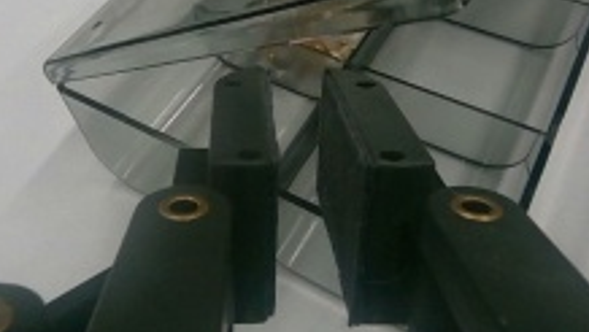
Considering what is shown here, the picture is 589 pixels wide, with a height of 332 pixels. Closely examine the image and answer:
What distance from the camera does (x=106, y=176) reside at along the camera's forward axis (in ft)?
0.641

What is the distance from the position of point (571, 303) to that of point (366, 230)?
29mm

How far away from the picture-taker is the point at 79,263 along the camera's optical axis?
17.8cm

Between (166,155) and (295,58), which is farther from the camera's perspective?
(295,58)

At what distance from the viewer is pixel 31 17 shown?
0.793 ft

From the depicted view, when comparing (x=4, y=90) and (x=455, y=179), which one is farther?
(x=4, y=90)

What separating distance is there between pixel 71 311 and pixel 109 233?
0.395 feet

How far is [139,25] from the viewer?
17.8 centimetres

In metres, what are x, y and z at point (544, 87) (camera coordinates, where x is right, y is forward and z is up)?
(0.086, 0.208, 0.028)

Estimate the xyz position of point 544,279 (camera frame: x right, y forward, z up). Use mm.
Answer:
(27, 67, -12)

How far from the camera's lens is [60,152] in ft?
0.662

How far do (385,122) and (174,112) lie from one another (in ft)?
0.425

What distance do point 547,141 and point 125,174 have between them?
0.394 ft

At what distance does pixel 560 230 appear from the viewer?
7.08 inches

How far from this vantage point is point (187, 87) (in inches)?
8.35

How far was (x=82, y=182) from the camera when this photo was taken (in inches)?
7.65

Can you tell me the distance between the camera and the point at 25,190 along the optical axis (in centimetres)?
19.3

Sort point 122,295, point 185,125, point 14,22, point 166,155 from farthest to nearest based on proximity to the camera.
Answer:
point 14,22, point 185,125, point 166,155, point 122,295

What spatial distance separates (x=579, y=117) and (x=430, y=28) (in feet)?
0.201

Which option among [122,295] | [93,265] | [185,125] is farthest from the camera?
[185,125]

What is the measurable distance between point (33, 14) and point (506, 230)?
0.231 m

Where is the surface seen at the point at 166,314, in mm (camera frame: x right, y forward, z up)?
(-13, 60, -15)

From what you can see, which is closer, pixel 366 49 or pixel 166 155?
pixel 166 155
